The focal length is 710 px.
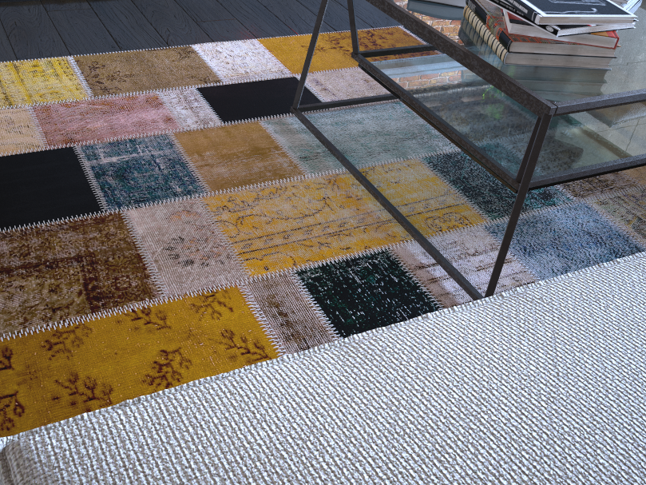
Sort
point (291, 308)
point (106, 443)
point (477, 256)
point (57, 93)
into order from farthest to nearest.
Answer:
point (57, 93) > point (477, 256) > point (291, 308) > point (106, 443)

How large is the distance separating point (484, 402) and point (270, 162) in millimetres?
1124

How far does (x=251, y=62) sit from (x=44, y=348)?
1.27m

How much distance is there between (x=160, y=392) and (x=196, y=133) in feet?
3.89

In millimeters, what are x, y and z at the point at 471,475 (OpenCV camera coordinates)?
(123, 192, 585)

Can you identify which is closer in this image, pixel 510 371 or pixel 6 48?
pixel 510 371

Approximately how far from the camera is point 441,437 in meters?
0.62

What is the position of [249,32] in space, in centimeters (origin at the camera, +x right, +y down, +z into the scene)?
(-25, -70, 238)

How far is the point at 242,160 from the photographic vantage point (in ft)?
5.55

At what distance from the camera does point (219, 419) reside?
636mm

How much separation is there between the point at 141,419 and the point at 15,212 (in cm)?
94

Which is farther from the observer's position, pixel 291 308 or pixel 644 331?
pixel 291 308

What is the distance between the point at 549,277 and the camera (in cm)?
146

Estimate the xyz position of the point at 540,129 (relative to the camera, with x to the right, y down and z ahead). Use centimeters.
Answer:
(35, -18, 117)

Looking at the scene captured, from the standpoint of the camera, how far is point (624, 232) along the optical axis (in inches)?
64.1

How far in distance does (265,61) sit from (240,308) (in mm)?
1123

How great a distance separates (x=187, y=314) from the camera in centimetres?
125

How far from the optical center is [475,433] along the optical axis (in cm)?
63

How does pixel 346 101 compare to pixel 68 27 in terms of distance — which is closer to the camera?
pixel 346 101

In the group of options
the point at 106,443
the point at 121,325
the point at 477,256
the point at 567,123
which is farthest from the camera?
the point at 567,123

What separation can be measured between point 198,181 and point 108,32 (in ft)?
3.10

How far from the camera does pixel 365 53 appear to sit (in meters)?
1.75

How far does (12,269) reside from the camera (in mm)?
1286
